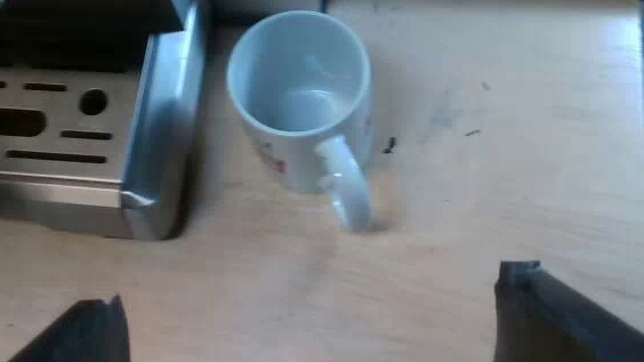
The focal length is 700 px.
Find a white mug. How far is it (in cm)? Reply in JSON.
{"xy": [302, 101], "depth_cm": 47.9}
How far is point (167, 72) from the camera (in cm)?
45.3
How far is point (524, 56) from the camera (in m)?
0.487
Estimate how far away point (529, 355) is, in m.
0.100
